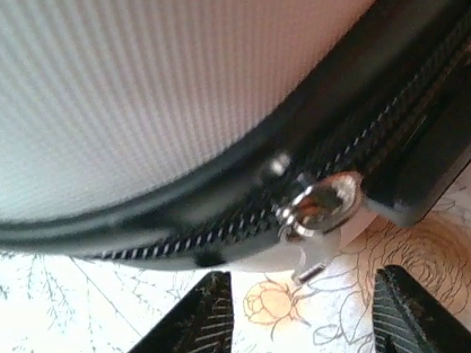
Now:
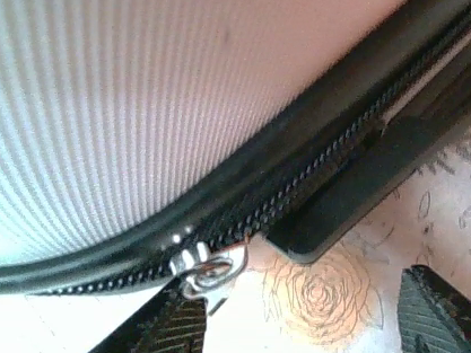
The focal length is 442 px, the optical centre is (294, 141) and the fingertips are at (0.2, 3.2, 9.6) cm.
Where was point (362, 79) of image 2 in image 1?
out of view
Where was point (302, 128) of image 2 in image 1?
[402, 21]
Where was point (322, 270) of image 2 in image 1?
[420, 244]
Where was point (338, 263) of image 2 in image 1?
[436, 234]
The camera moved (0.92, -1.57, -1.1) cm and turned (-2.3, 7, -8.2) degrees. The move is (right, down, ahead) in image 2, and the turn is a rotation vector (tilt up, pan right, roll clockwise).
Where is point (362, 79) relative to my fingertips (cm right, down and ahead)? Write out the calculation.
Same point in image 1: out of view, so can't triangulate
Depth ≈ 8.6 cm
Right of the camera = (x - centre x) · depth / focal length = (362 - 294) · 8.6 / 442 = 1.3 cm
Down from the camera = (y - centre y) · depth / focal length = (79 - 141) · 8.6 / 442 = -1.2 cm
From the fingertips = (right, down, depth) - fingertips = (1.3, -1.2, 8.6) - (0.2, 3.2, 9.6) = (1.1, -4.4, -1.0) cm
Would closing now pinch that exact spot? no
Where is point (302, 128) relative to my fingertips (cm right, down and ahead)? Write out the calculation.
Same point in image 1: (402, 21)
Lens distortion: small
Corrected for the turn = (402, 21) rotated by (2.3, -7, 8.2) degrees = (364, 18)
Parallax in y = 18 - 128 = -110 px
Pixels from centre = 18 - 141 = -123 px
Depth = (focal length · move down - pixels from centre · move ahead) / parallax = (442 · (-1.57) - (-123) · (-1.1)) / (-110) = (-693.94 - 135.3) / (-110) = -829.24 / (-110) = 7.5 cm
Right of the camera = (x - centre x) · depth / focal length = (302 - 294) · 7.5 / 442 = 0.1 cm
Down from the camera = (y - centre y) · depth / focal length = (128 - 141) · 7.5 / 442 = -0.2 cm
From the fingertips = (right, down, depth) - fingertips = (0.1, -0.2, 7.5) - (0.2, 3.2, 9.6) = (-0.1, -3.4, -2.1) cm
Would closing now pinch that exact spot? no
